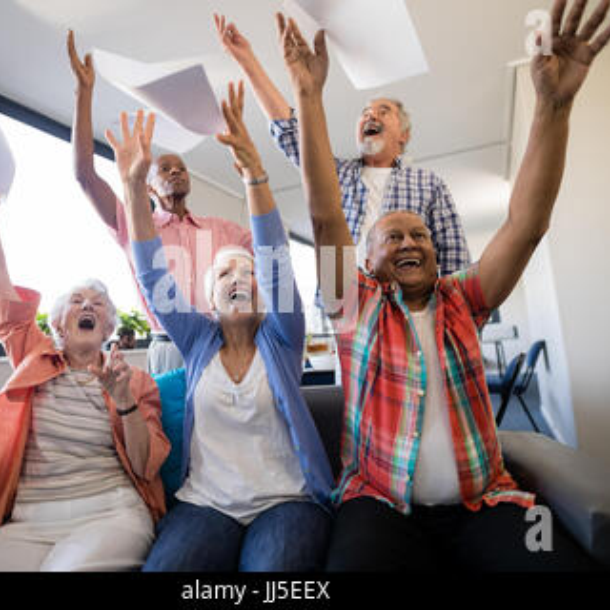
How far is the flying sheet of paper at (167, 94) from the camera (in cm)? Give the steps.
Endpoints: (102, 78), (223, 79)
Real size ≈ 32.7 cm
Size in the image = sqrt((223 - 102)^2 + (79 - 78)^2) = 121 px
Focal length ≈ 430 px
Distance from the camera = focal length * real size / size in the image = 430 * 32.7 / 121 = 116.2 cm
